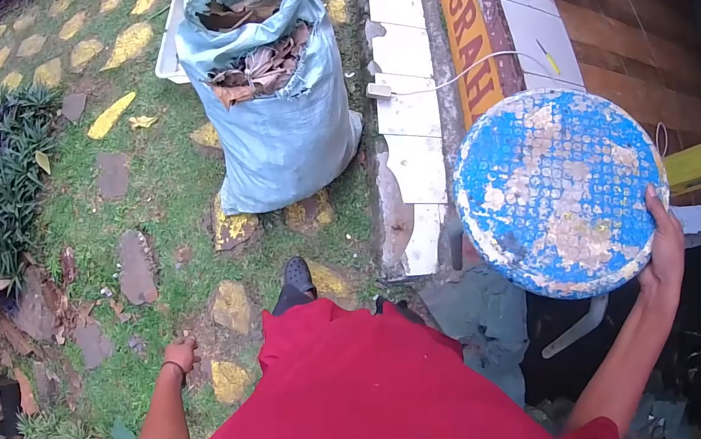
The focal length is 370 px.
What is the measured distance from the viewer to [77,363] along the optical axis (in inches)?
57.84

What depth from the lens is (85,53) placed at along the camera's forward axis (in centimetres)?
169.9

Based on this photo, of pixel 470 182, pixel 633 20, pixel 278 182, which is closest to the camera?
pixel 470 182

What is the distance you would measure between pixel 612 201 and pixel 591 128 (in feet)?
0.381

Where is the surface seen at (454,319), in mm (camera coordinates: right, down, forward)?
(403, 391, 1359)

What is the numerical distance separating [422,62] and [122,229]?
1.699 meters

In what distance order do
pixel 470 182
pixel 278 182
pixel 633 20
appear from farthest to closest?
pixel 633 20
pixel 278 182
pixel 470 182

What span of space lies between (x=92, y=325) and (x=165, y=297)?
53.3 cm

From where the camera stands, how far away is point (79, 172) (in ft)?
5.115

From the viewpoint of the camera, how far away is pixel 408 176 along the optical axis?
158.3 cm

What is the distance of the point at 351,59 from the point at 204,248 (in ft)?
3.926

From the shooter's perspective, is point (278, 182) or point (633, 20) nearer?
point (278, 182)

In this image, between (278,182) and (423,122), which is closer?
(278,182)

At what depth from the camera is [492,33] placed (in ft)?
4.245

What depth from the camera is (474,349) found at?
131.3cm

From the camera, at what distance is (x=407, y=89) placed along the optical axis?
1629 millimetres

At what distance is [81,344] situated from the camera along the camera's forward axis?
4.944 feet

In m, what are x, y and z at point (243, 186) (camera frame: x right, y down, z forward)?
(-0.428, -0.127, 1.428)

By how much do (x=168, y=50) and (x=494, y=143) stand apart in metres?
1.736

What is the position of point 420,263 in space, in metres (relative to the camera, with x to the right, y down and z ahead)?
(0.296, 0.188, 1.539)

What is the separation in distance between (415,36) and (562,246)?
1.638 metres

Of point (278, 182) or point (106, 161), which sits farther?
point (106, 161)

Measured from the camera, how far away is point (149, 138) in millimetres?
1653
